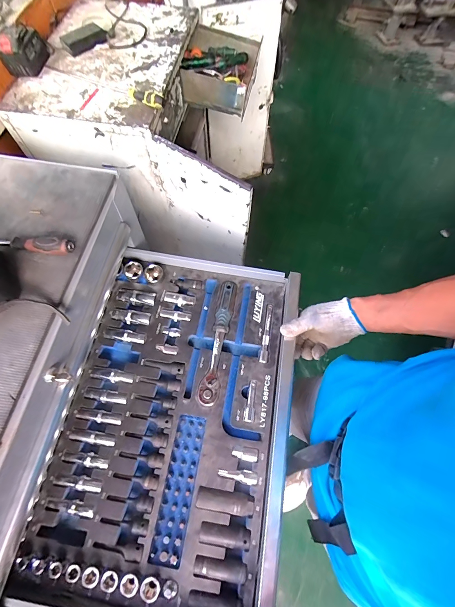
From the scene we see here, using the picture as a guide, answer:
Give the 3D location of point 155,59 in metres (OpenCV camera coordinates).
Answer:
(-0.200, -0.672, 0.837)

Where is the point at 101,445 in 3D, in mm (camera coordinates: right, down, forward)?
(-218, 245, 524)

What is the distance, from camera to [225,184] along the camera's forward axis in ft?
2.33

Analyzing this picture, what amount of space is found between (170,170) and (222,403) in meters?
0.60

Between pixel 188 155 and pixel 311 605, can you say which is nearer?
pixel 188 155

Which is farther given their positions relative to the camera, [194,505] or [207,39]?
[207,39]

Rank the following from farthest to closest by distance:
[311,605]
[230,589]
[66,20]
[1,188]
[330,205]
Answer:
[330,205] > [311,605] > [66,20] > [1,188] > [230,589]

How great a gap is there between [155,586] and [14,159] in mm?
723

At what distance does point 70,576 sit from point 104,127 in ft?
2.93

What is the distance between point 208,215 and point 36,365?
1.972 ft

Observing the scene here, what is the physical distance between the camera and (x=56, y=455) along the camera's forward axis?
0.51 metres

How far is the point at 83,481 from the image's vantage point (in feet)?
1.64

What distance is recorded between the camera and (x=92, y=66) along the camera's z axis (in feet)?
2.68

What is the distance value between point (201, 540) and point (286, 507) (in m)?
0.81

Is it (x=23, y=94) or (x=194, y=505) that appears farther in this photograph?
(x=23, y=94)

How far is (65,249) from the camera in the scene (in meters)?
0.45

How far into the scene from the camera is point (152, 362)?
582mm

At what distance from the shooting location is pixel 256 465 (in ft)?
1.68

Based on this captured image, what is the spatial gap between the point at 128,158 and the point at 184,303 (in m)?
0.49

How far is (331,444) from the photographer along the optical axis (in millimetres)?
430

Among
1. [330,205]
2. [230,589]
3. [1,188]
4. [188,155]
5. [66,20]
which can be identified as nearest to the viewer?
[230,589]

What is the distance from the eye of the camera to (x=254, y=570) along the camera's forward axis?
1.495 feet

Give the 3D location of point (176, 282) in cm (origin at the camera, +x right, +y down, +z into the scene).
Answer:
(-11.0, -4.6, 65.2)
